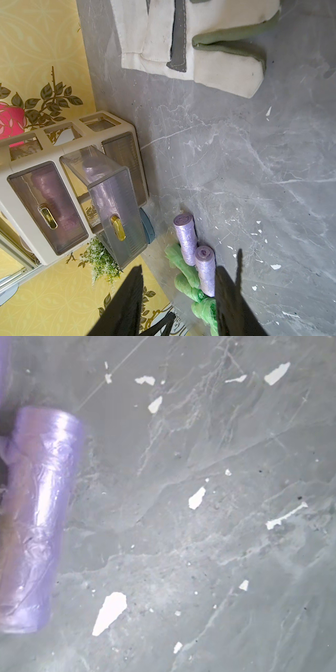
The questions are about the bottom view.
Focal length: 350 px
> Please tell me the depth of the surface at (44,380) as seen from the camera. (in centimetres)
18.2 cm
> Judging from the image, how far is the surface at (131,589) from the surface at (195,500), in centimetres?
5.9 cm
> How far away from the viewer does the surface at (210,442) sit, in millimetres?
217 mm
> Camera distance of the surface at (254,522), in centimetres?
22.9 cm
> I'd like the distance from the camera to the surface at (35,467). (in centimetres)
15.2 cm
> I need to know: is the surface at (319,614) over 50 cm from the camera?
No
